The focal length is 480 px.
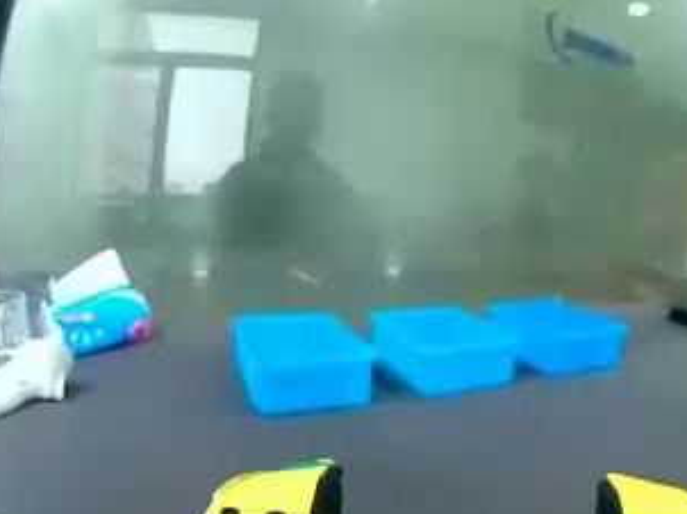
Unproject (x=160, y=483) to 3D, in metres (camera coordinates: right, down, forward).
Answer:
(-0.139, 0.152, 0.298)

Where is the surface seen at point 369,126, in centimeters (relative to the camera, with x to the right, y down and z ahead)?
(3.4, -19.5, 70.7)

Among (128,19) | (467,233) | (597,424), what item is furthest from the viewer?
(467,233)

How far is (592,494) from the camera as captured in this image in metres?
0.269

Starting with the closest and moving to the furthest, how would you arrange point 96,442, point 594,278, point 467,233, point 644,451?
point 644,451 → point 96,442 → point 467,233 → point 594,278

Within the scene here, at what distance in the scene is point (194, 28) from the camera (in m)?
0.620

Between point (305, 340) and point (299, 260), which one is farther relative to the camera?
point (299, 260)

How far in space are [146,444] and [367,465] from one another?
0.182m

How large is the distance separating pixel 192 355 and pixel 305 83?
40.2 centimetres

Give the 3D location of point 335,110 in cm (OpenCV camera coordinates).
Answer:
(-1.9, -21.4, 69.1)

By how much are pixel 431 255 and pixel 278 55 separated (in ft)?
1.284

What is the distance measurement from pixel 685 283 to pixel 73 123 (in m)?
1.283

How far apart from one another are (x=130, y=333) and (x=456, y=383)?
0.400 metres

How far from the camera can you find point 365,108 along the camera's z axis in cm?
70.1

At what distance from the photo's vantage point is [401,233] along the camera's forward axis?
29.32 inches

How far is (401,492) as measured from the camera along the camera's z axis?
0.296 meters

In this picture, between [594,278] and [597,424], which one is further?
[594,278]

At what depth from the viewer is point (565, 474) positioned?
29.9 cm

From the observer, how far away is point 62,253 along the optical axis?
2.024 ft

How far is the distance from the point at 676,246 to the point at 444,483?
941 mm

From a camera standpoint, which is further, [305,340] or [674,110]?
[674,110]

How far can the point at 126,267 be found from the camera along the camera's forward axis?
0.647 meters

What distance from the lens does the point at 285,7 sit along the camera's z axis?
2.126 ft
